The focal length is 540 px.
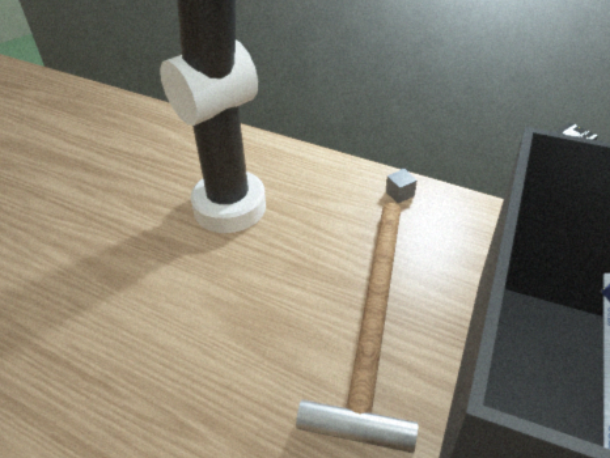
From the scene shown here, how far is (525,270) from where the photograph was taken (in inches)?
23.79

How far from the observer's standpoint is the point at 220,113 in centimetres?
61.0

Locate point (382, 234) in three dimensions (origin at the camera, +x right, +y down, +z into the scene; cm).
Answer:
(9.7, 0.7, 67.5)

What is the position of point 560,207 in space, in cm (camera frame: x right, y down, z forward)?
(25.3, -2.2, 53.2)

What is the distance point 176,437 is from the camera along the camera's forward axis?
52.5 cm

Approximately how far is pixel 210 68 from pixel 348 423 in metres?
0.378

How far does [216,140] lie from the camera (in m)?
0.634

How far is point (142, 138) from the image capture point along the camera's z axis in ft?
2.884

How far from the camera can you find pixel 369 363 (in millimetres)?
548

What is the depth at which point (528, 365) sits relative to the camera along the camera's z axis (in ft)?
1.855

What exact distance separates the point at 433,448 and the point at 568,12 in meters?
0.733

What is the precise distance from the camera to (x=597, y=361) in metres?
0.566

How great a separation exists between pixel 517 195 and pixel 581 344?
248mm

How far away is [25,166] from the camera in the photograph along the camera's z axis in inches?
32.75

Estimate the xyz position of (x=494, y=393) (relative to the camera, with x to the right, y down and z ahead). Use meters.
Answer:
(0.189, 0.163, 0.545)
